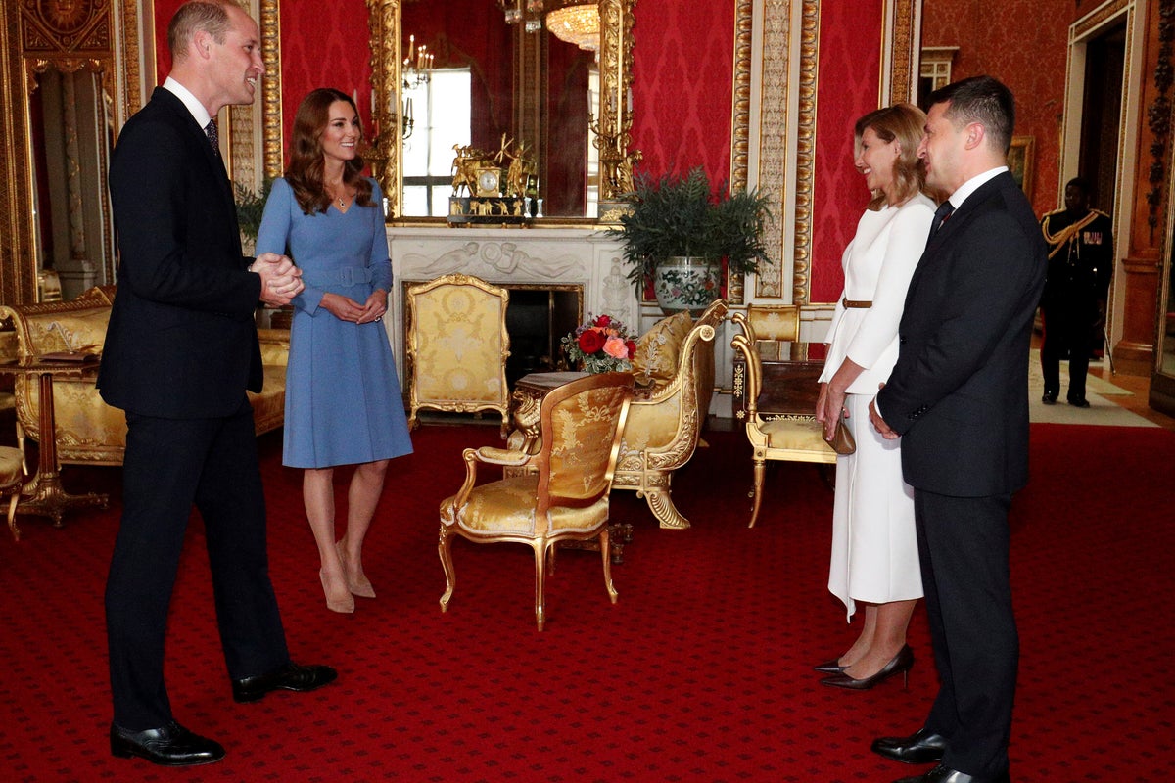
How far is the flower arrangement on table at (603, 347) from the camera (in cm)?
492.6
